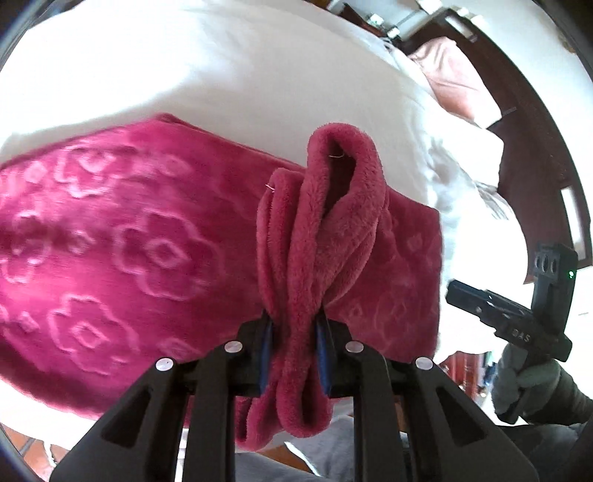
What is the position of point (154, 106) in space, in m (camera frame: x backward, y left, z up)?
(-0.186, 0.158, 0.156)

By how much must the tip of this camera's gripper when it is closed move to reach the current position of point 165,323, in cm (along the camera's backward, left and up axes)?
(-2.8, 10.6, -2.9)

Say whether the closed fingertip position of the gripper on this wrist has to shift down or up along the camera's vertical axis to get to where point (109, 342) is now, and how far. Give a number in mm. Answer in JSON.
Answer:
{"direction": "down", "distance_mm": 52}

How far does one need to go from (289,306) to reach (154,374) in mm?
67

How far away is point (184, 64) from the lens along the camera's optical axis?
0.202 m

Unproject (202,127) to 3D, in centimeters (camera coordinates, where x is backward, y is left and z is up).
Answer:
(-21.1, 10.1, 12.8)

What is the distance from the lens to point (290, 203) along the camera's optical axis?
112 millimetres

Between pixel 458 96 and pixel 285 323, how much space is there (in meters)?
1.410

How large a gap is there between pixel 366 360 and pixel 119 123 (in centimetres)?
29.5

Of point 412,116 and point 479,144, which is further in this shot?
point 479,144

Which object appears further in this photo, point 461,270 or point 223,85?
point 461,270

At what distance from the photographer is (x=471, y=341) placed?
16.91 inches

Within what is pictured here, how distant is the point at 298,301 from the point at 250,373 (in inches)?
1.63

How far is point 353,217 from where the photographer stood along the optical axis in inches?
4.24

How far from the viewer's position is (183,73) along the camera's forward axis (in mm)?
201

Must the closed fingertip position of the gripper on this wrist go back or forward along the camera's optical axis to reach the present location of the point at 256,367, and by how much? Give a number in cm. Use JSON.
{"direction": "back", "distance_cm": 5.8}

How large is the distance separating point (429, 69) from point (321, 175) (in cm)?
154.3

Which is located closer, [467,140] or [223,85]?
[223,85]

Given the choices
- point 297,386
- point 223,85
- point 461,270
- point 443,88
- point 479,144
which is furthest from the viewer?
point 443,88

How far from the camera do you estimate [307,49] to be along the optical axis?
296 mm

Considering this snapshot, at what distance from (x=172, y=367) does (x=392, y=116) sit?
51.2 cm

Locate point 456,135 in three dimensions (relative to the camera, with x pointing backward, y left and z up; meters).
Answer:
(-0.584, -0.564, 0.384)

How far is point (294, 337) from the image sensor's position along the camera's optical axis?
0.103 metres

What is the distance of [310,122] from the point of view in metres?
0.273

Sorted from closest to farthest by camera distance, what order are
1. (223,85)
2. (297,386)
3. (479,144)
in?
(297,386) < (223,85) < (479,144)

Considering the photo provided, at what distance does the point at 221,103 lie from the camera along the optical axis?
0.721ft

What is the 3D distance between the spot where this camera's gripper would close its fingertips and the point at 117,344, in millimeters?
165
